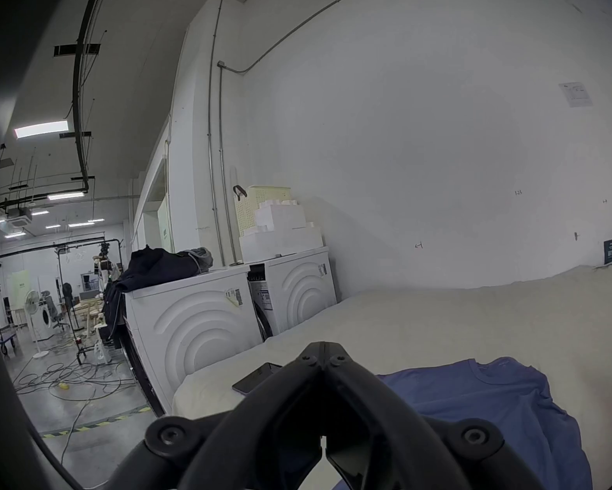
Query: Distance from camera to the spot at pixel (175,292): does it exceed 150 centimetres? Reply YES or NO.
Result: NO
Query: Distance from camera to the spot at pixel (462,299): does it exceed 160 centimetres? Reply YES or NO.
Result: NO
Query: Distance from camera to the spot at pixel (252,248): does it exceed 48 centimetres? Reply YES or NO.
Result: YES
